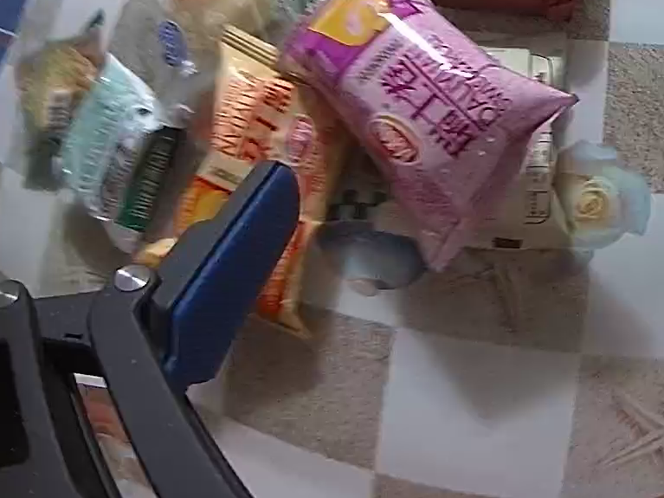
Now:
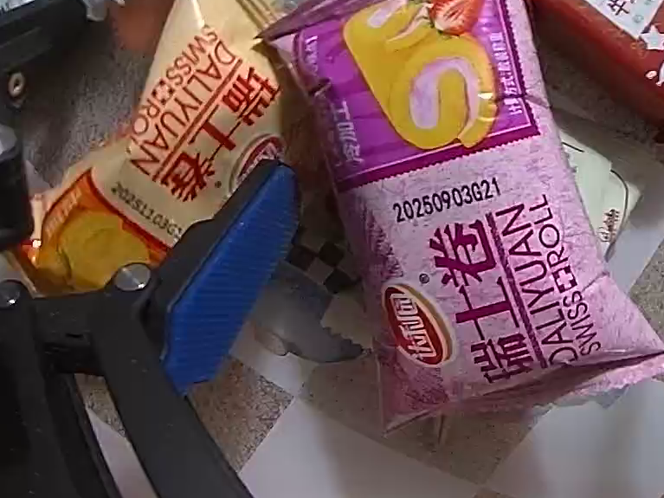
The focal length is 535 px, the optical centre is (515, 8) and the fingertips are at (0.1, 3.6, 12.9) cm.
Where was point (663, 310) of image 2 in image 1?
[641, 137]
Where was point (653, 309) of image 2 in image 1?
[630, 138]
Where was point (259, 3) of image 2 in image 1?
[265, 53]
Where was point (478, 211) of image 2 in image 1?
[398, 55]
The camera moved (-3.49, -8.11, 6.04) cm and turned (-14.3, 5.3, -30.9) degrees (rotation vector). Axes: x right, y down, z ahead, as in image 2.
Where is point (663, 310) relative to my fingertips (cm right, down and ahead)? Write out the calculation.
In image 1: (641, 137)
Lens distortion: too large to triangulate
Depth ~ 14.3 cm
Right of the camera ~ 4.6 cm
Down from the camera ~ 9.4 cm
Offset = (right, down, depth) - fingertips = (4.6, 9.4, 14.3) - (0.1, 3.6, 12.9) = (4.5, 5.8, 1.4) cm
Is that point where the fingertips would close? no
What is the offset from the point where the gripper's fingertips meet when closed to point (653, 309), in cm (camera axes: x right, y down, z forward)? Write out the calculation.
In image 1: (630, 138)
Lens distortion: too large to triangulate
Depth ~ 14.3 cm
Right of the camera ~ 4.3 cm
Down from the camera ~ 9.3 cm
Offset = (right, down, depth) - fingertips = (4.3, 9.3, 14.3) - (0.1, 3.6, 12.9) = (4.2, 5.7, 1.4) cm
Is that point where the fingertips would close? no
